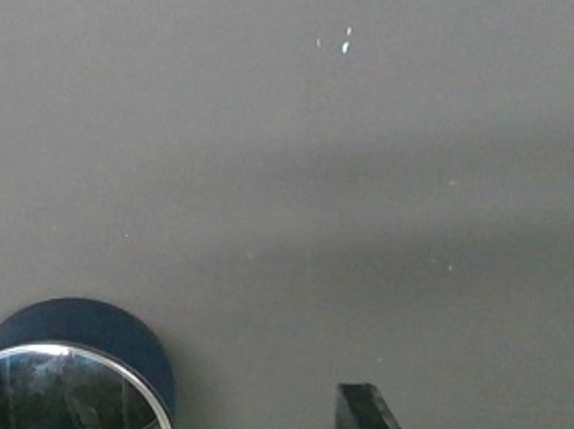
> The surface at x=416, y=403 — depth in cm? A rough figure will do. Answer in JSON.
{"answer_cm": 64}
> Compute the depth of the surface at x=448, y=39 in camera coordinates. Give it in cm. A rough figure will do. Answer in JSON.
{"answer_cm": 55}
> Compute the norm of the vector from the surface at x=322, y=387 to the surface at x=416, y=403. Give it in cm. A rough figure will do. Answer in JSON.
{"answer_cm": 7}
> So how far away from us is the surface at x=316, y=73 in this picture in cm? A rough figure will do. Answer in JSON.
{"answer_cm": 55}
